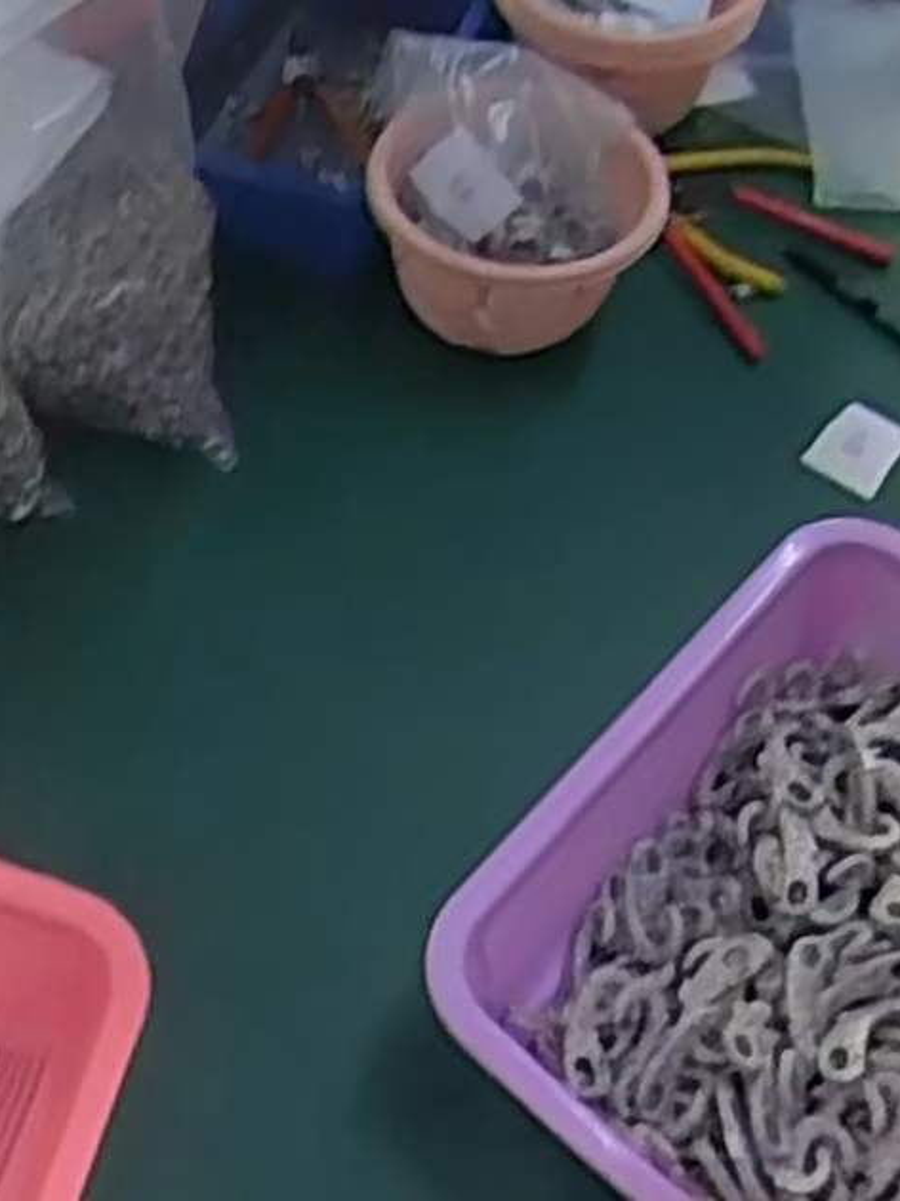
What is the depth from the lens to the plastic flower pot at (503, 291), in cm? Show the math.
Edge pixels: (368, 209), (670, 209)
Actual size across the view ~ 16.4 cm
Apparent size = 670 - 368 = 302 px
Focal length ~ 1520 px
Depth = focal length * actual size / apparent size = 1520 * 16.4 / 302 = 82.5 cm
